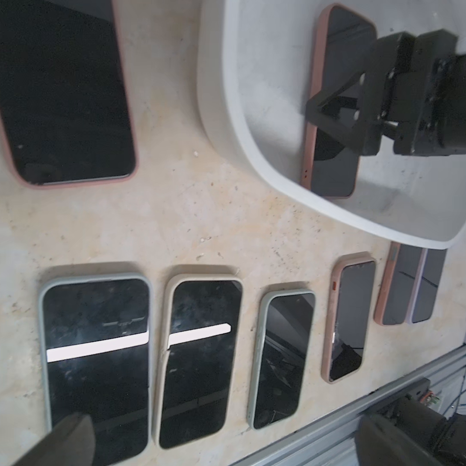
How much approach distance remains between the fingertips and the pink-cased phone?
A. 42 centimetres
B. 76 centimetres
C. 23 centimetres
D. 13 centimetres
D
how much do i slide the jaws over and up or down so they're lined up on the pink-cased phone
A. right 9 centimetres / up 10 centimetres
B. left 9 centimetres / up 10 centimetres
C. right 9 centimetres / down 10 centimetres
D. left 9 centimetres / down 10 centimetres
B
